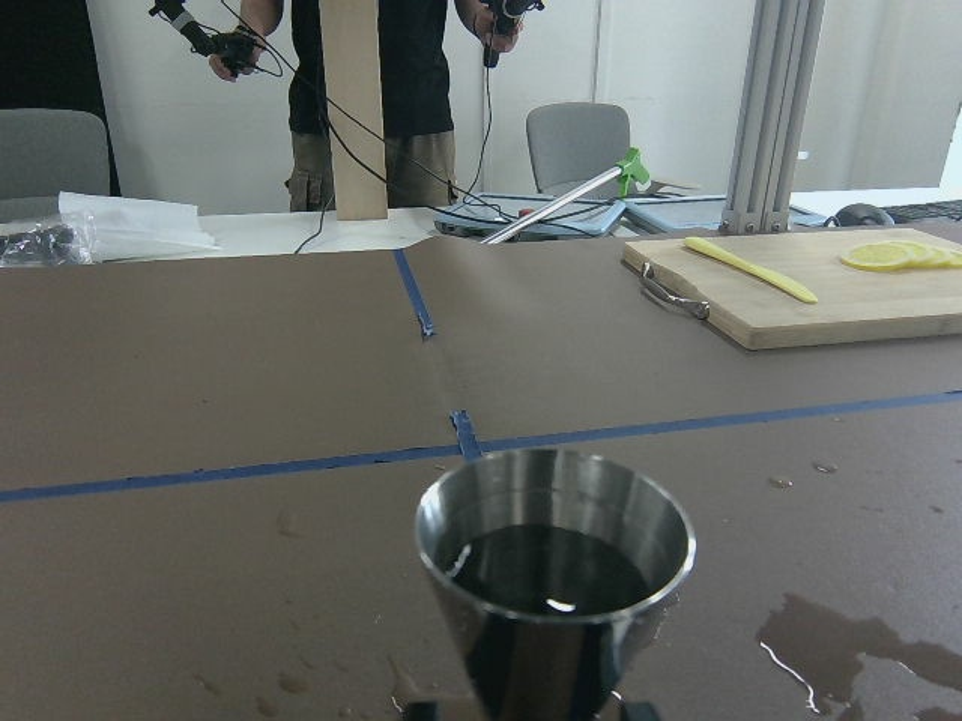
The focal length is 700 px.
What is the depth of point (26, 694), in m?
0.227
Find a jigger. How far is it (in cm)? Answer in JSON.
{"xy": [556, 552], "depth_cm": 18.4}
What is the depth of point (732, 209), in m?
0.758
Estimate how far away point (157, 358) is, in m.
0.470
